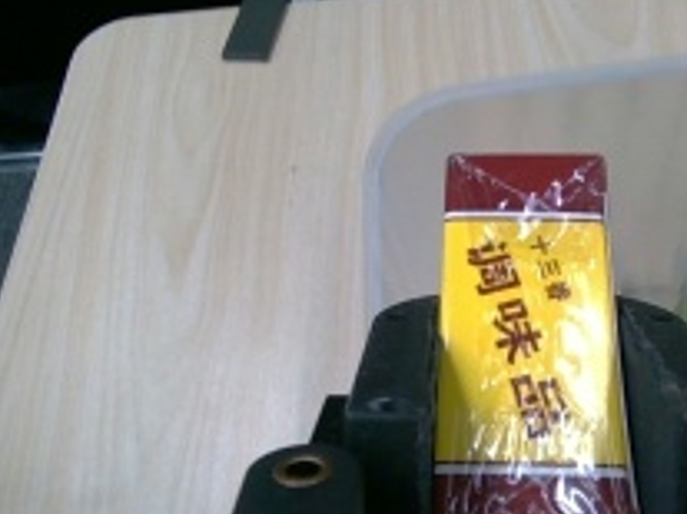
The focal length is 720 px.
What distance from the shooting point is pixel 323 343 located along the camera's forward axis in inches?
9.93

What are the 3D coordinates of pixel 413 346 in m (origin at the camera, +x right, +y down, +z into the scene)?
(0.009, 0.011, 0.087)

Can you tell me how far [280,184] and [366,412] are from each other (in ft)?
0.746

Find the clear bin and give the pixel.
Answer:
(413, 154)

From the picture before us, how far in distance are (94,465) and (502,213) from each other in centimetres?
19.5

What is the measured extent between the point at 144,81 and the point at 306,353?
0.162 metres

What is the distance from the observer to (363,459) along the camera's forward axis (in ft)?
0.240

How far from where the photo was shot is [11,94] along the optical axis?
4.033ft

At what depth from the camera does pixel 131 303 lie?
27.8 centimetres

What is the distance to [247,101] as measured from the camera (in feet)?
1.061

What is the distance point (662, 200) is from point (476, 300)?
0.142m

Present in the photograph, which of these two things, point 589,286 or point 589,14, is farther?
point 589,14

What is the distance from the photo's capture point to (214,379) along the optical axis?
253mm

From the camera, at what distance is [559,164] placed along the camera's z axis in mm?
105

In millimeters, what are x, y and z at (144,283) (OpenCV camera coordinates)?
(-72, 10, 281)

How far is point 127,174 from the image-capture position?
0.313 m

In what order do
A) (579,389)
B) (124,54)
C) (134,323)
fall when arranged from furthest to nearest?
(124,54), (134,323), (579,389)

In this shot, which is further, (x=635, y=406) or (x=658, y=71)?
(x=658, y=71)
